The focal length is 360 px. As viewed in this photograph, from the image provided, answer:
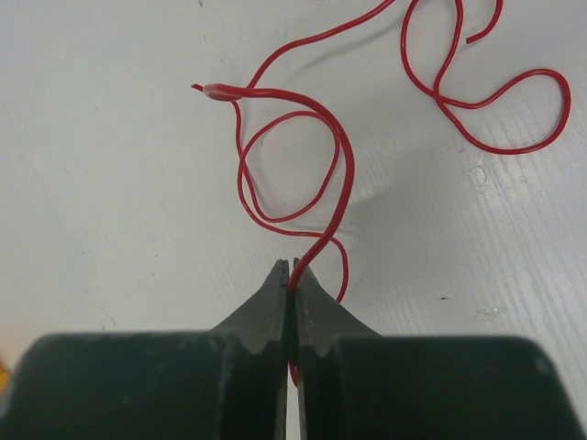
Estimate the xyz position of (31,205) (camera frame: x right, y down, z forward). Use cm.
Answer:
(-24.4, -1.8, 32.9)

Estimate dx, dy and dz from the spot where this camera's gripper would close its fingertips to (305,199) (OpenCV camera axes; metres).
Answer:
(0.009, -0.034, 0.077)

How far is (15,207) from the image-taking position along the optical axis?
0.339 m

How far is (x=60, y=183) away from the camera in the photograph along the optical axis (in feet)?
1.014

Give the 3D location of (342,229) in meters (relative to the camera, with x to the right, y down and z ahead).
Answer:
(0.030, 0.003, 0.220)

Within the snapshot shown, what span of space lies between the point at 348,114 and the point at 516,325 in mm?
150

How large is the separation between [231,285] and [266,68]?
149 millimetres

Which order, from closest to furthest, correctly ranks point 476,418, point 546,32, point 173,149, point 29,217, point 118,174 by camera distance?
point 476,418 < point 546,32 < point 173,149 < point 118,174 < point 29,217

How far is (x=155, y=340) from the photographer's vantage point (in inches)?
1.32

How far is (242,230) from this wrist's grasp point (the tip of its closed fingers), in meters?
0.105

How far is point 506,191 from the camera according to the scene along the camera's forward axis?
184 mm

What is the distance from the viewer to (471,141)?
18.3cm

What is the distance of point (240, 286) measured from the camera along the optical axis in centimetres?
25.5

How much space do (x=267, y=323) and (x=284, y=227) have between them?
6.04 inches

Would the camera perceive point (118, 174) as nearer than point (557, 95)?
No

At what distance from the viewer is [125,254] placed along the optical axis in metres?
0.293

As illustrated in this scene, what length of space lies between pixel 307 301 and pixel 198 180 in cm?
18.0

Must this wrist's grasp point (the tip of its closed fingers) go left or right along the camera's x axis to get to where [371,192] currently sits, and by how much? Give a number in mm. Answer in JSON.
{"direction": "right", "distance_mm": 47}

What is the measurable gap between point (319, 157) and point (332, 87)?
0.134 ft

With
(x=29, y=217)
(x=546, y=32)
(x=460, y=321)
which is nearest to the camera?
(x=546, y=32)

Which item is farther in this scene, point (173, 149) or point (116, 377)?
point (173, 149)

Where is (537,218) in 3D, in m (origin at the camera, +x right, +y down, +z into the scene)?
(0.124, -0.003, 0.181)

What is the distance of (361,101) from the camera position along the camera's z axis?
0.204 metres

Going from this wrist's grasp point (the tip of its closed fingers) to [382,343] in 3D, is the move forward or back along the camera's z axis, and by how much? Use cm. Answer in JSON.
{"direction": "back", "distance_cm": 11.6}

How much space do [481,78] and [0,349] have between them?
51.2 centimetres

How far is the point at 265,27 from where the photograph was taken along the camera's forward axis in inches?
8.59
